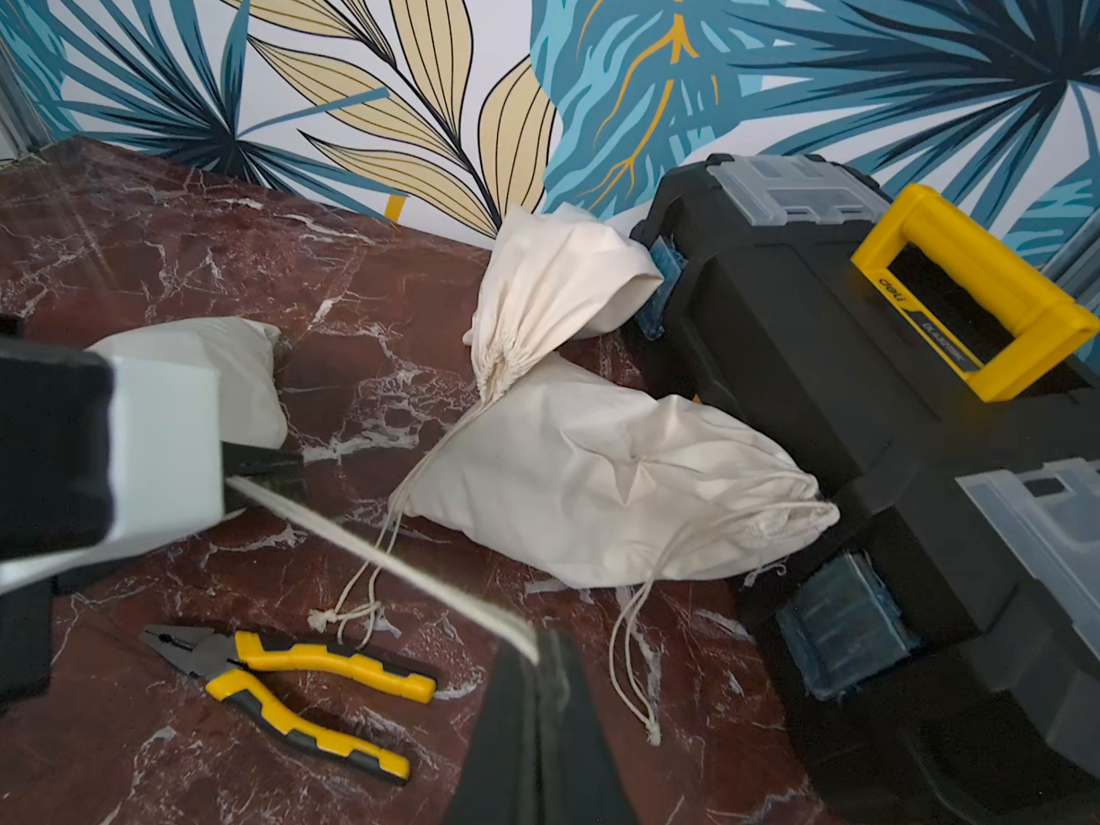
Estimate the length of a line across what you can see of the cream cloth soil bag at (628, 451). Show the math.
Real size ≈ 23.5 cm
Edges: (474, 373), (808, 543)
Apparent size = √((808 − 474)² + (543 − 373)²) = 375 px
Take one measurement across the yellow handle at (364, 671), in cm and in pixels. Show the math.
Real size ≈ 12.2 cm
Edges: (235, 646), (435, 686)
Apparent size = √((435 − 235)² + (686 − 646)²) = 204 px
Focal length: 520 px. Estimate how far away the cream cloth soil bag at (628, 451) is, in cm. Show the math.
Distance from the camera = focal length × real size ÷ apparent size = 520 × 23.5 ÷ 375 = 32.6 cm
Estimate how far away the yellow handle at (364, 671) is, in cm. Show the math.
Distance from the camera = focal length × real size ÷ apparent size = 520 × 12.2 ÷ 204 = 31.1 cm
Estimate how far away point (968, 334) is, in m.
0.313
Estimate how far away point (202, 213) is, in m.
0.610
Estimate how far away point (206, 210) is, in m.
0.617
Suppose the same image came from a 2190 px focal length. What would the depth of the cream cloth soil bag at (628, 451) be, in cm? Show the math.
Distance from the camera = focal length × real size ÷ apparent size = 2190 × 23.5 ÷ 375 = 137.2 cm
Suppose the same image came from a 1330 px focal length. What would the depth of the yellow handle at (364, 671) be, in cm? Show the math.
Distance from the camera = focal length × real size ÷ apparent size = 1330 × 12.2 ÷ 204 = 79.5 cm
